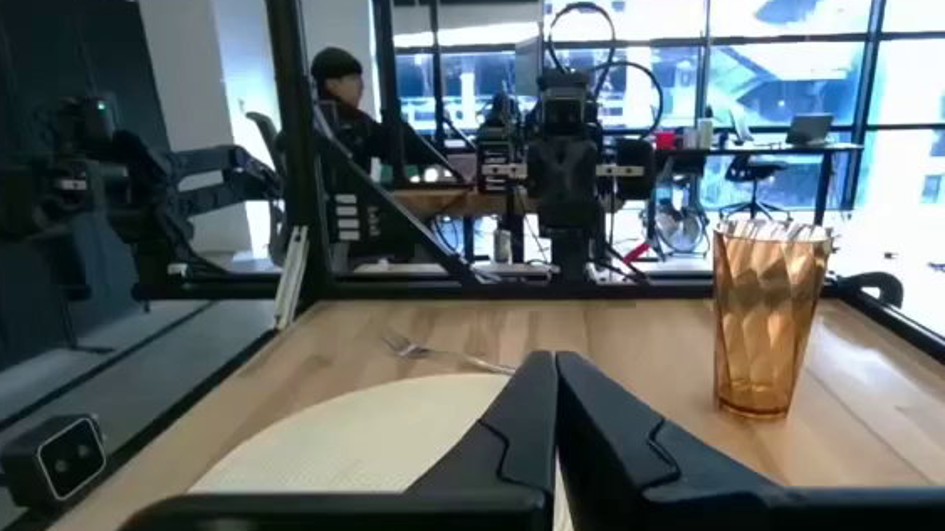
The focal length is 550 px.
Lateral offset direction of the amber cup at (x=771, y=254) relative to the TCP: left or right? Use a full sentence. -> To reach the amber cup at (x=771, y=254), the hand has to go right.
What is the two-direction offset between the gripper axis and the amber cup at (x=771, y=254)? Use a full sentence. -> Aligning the claw with the amber cup at (x=771, y=254) in the tool frame takes 18.5 cm right and 6.6 cm down.
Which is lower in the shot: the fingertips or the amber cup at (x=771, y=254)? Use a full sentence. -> In the shot, the fingertips appear lower than the amber cup at (x=771, y=254).
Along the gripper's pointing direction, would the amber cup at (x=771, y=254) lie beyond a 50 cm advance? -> no
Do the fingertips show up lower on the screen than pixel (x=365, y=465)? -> No.
